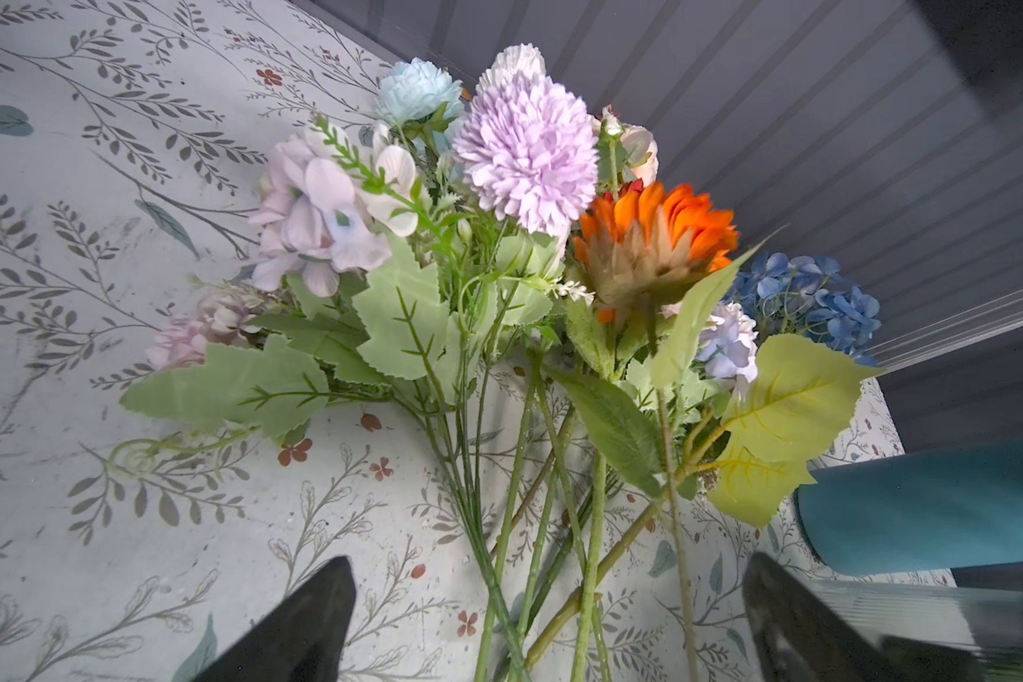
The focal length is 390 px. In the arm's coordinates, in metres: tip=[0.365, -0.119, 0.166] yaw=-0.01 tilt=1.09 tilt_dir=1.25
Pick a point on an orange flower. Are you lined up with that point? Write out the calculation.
Orange flower: at (654, 240)
Spot straight below the gripper: (394, 594)
Gap right in the image ≈ 0.079 m
Gap up in the image ≈ 0.159 m
Image right, in the arm's axes = (cos(yaw), sin(yaw)) = (cos(-0.01), sin(-0.01)) = (1.000, -0.010)
Image up, in the arm's axes = (-sin(yaw), cos(yaw)) = (0.010, 1.000)
Move = gap right * image right + gap up * image up = 0.079 * (1.000, -0.010) + 0.159 * (0.010, 1.000) = (0.081, 0.158) m
New position = tip + move = (0.365, -0.119) + (0.081, 0.158) = (0.446, 0.039) m
Length of the move = sqrt(0.081^2 + 0.158^2) = 0.178 m
Lined up (within 0.02 m)? 0.178 >= 0.02, so no
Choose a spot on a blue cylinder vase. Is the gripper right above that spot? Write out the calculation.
Blue cylinder vase: at (946, 508)
Spot straight below the gripper: (394, 594)
Gap right in the image ≈ 0.397 m
Gap up in the image ≈ 0.056 m
Image right, in the arm's axes = (cos(yaw), sin(yaw)) = (cos(-0.01), sin(-0.01)) = (1.000, -0.010)
Image up, in the arm's axes = (-sin(yaw), cos(yaw)) = (0.010, 1.000)
Move = gap right * image right + gap up * image up = 0.397 * (1.000, -0.010) + 0.056 * (0.010, 1.000) = (0.398, 0.052) m
New position = tip + move = (0.365, -0.119) + (0.398, 0.052) = (0.763, -0.067) m
Length of the move = sqrt(0.398^2 + 0.052^2) = 0.401 m
Lined up (within 0.02 m)? 0.401 >= 0.02, so no
